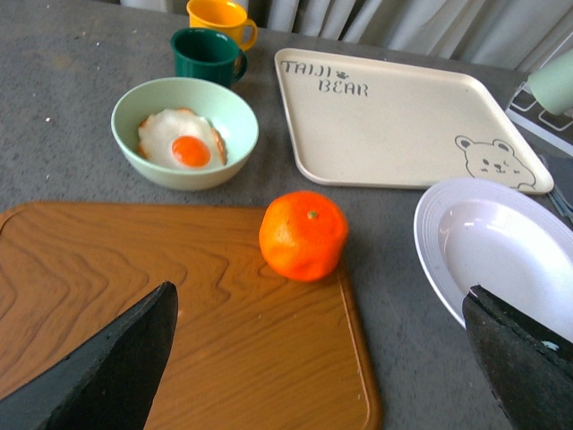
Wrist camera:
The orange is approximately 6.6 centimeters in width.
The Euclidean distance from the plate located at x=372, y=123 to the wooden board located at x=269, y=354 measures 33.9 centimeters.
